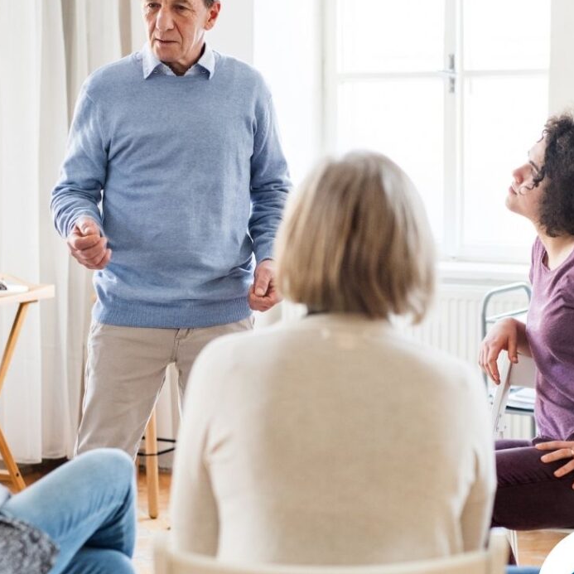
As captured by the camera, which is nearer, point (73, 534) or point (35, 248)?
point (73, 534)

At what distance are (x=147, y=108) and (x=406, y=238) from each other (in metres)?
1.41

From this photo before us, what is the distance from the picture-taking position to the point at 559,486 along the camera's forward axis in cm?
218

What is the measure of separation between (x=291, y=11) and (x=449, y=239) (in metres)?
1.15

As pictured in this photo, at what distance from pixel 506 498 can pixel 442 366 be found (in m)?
0.92

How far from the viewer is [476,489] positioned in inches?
55.0

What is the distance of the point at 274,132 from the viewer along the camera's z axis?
2864mm

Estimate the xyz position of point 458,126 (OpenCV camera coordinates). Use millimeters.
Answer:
(708, -664, 4651)

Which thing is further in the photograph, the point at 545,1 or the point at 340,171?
the point at 545,1

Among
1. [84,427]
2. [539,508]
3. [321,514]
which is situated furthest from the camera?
[84,427]

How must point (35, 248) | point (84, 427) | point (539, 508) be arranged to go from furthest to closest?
point (35, 248) > point (84, 427) > point (539, 508)

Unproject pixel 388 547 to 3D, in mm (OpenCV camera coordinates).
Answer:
(118, 301, 1304)

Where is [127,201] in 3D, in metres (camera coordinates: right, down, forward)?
(-0.38, -0.20, 2.71)

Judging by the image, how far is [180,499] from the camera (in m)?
1.44

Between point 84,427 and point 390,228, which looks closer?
point 390,228

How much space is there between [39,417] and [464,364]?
120 inches

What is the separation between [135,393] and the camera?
270 centimetres

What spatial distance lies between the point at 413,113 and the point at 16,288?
188cm

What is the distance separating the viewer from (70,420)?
438 cm

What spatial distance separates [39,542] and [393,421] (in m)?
0.67

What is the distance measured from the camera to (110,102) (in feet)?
8.93

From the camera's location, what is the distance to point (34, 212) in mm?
4146

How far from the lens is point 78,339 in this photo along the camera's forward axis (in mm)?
4385
